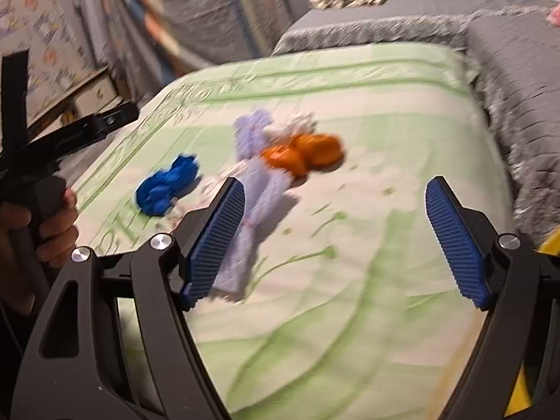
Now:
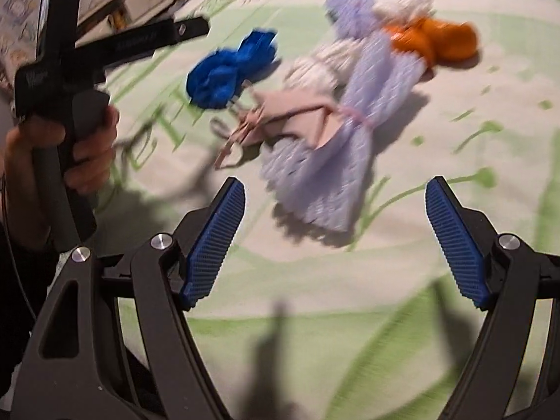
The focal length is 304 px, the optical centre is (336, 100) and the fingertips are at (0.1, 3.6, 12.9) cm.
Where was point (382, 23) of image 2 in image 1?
[269, 143]
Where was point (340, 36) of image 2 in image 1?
[238, 157]
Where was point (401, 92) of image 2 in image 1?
[272, 199]
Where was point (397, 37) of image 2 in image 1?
[274, 156]
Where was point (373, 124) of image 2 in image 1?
[253, 224]
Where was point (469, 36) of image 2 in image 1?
[333, 145]
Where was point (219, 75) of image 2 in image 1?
[157, 191]
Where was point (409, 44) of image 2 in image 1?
[282, 161]
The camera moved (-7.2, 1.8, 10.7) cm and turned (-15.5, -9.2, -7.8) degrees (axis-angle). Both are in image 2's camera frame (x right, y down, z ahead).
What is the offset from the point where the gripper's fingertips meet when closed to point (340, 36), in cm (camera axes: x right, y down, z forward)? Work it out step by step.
In image 1: (238, 157)
Lens distortion: too large to triangulate
Depth by eye ≈ 29.9 cm
Right of the camera ≈ 0.4 cm
Down from the camera ≈ -6.5 cm
From the fingertips = (right, down, depth) - fingertips = (0.4, -6.5, 29.9) - (0.1, 3.6, 12.9) = (0.3, -10.1, 17.0) cm
Between the fingers? no
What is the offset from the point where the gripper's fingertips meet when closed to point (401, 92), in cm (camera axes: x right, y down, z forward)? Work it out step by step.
In image 1: (272, 199)
Lens distortion: too large to triangulate
Depth by eye ≈ 21.7 cm
Right of the camera = (x - centre x) · depth / focal length = (401 - 336) · 21.7 / 304 = 4.6 cm
Down from the camera = (y - centre y) · depth / focal length = (92 - 100) · 21.7 / 304 = -0.6 cm
From the fingertips = (right, down, depth) - fingertips = (4.6, -0.6, 21.7) - (0.1, 3.6, 12.9) = (4.5, -4.2, 8.8) cm
Between the fingers? no
